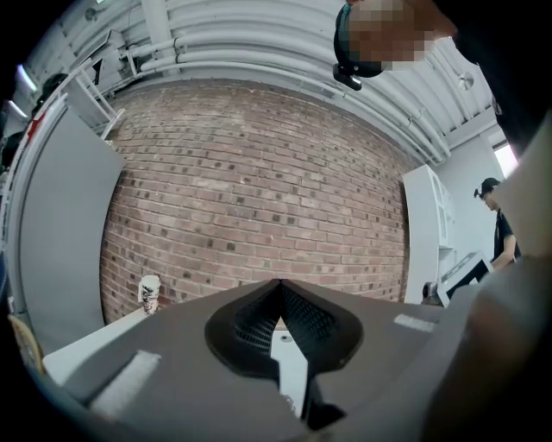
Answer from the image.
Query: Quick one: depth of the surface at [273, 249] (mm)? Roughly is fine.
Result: Maybe 609 mm.
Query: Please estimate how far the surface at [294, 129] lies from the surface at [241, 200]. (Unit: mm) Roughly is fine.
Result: 601 mm or so.
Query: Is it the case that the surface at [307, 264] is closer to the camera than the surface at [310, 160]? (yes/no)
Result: Yes.
